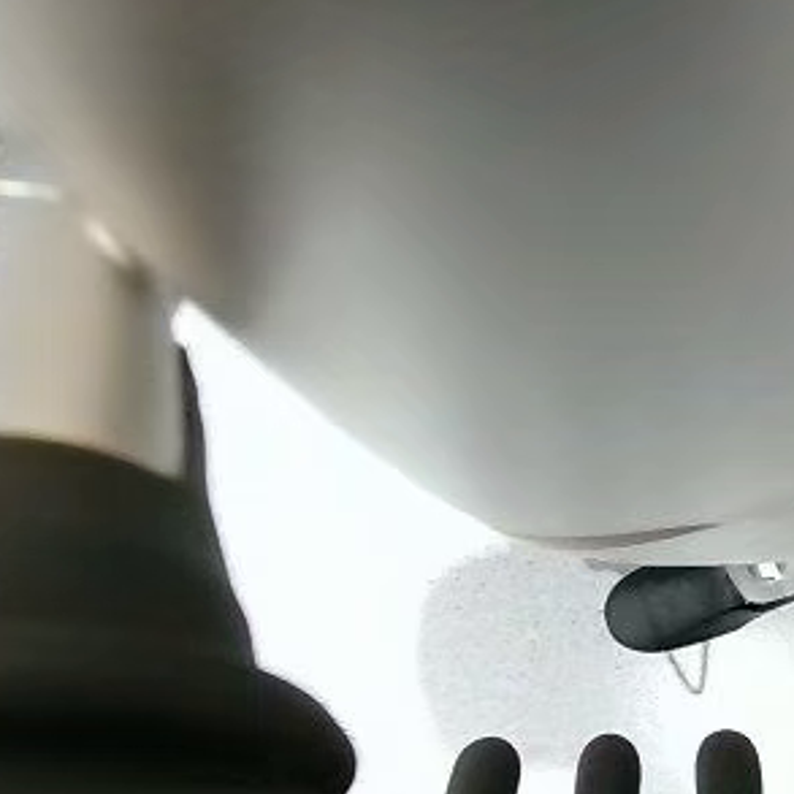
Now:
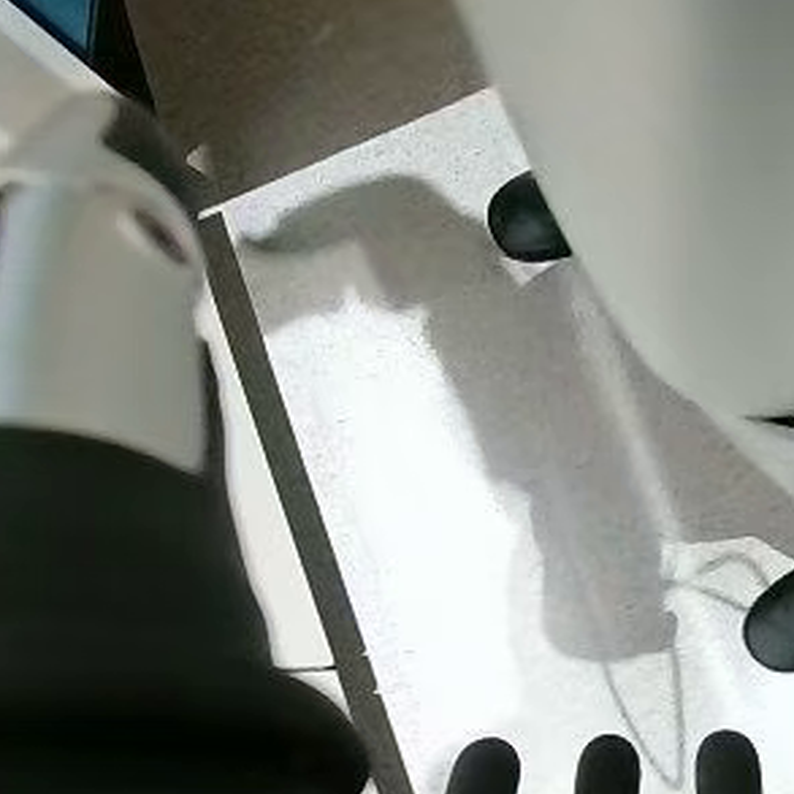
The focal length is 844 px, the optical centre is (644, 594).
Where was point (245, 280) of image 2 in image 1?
out of view
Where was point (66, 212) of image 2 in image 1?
on the gripper
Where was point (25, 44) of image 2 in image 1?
out of view
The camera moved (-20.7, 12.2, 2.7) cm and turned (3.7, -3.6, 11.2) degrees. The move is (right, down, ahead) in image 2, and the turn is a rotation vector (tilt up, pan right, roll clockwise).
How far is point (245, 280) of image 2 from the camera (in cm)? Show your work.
Same point in image 1: out of view, so can't triangulate
Depth by eye ≈ 66.5 cm
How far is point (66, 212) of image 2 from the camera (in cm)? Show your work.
Same point in image 1: it moves with the camera, so can't triangulate
Depth by eye ≈ 7.4 cm
